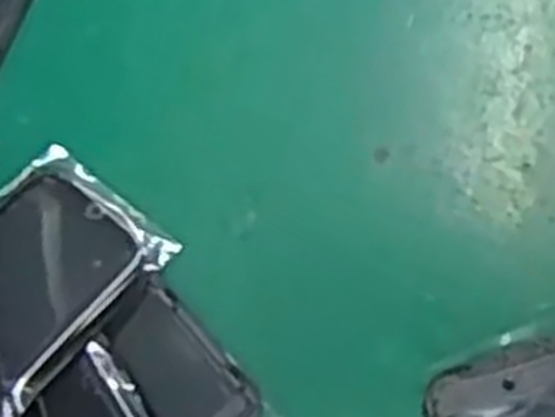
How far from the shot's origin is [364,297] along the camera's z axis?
20.4cm

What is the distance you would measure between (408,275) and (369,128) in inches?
1.20

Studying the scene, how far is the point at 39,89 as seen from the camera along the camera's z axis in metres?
0.22

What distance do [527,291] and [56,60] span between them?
104mm

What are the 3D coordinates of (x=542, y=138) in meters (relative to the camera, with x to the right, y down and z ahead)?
(0.052, -0.014, 0.206)

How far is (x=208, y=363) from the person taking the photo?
205 millimetres

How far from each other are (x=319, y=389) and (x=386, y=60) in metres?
0.07

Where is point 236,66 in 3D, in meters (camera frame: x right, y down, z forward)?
(-0.008, -0.029, 0.218)

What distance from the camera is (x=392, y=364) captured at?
20.0 centimetres

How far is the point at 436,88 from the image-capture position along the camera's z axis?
0.694 ft

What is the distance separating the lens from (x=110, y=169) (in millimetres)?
215

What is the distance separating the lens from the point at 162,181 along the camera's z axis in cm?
21.4

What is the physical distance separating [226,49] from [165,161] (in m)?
0.03

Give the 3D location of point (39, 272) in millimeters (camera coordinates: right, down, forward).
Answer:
(-44, 12, 207)

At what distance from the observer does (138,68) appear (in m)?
0.22

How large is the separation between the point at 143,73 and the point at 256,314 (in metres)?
0.05

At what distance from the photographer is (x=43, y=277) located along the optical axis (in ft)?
0.68

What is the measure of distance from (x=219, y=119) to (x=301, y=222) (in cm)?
2.7
